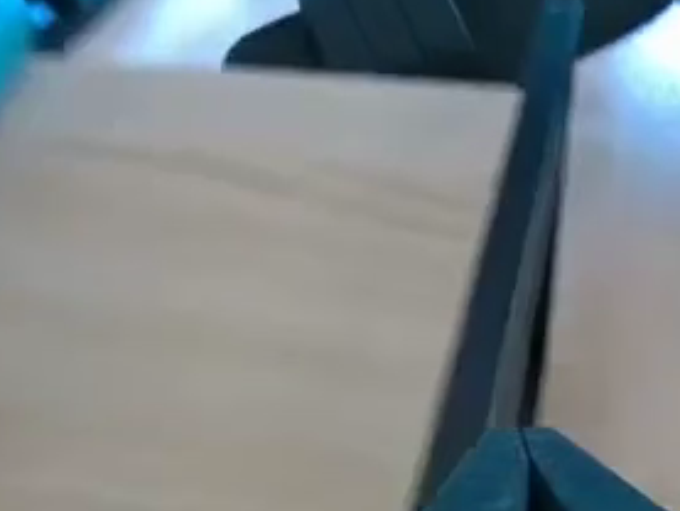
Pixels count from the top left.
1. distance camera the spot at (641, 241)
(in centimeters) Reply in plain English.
The spot at (641, 241) sits 42.3 cm from the camera.
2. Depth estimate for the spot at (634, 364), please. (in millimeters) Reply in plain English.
The distance from the camera to the spot at (634, 364) is 364 mm.
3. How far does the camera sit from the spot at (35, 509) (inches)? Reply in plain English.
From the viewpoint of this photo, the spot at (35, 509) is 7.4 in away.
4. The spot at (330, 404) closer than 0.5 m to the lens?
yes
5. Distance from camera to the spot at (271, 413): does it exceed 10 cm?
yes
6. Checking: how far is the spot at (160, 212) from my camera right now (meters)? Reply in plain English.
The distance between the lens and the spot at (160, 212) is 0.256 m.
